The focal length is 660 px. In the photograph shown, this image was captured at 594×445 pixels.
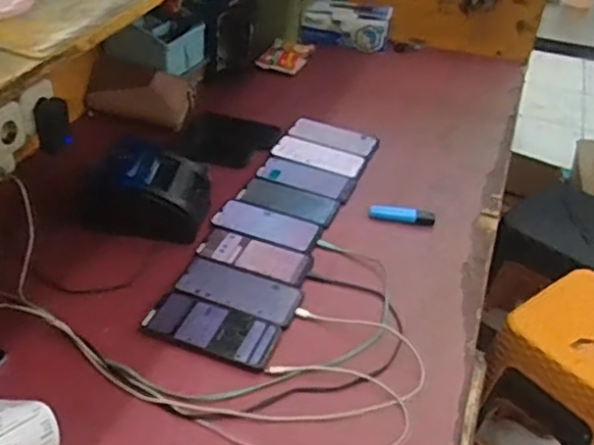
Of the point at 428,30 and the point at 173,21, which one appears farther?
the point at 428,30

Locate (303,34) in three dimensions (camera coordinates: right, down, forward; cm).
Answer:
(1.6, -47.9, 168.8)

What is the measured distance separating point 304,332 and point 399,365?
126mm

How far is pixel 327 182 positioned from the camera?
114.9 cm

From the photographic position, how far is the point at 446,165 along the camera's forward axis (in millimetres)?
1250

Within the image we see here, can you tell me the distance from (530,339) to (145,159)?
0.77 metres

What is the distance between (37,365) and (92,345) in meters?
0.07

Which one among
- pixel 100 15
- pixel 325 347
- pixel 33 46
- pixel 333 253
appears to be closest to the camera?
pixel 33 46

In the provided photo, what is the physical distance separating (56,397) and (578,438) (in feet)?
3.12

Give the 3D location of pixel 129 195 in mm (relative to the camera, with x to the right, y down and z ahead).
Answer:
(-248, -40, 963)

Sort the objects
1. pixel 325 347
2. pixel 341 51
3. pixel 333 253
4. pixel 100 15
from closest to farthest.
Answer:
pixel 100 15
pixel 325 347
pixel 333 253
pixel 341 51

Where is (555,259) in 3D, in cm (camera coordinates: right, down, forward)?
(61.9, 8.9, 162.0)

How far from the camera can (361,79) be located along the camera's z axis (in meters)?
1.54

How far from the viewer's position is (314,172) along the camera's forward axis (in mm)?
1169

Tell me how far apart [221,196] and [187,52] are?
1.268 feet

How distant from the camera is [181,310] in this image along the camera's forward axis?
867 millimetres

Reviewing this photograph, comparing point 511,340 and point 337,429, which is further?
point 511,340

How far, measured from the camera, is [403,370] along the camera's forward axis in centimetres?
84.4

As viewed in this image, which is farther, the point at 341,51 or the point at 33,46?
the point at 341,51

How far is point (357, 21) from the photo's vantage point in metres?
1.59

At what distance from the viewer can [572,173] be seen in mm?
2440

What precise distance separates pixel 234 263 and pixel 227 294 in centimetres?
7.5

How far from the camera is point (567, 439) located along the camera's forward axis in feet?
4.07
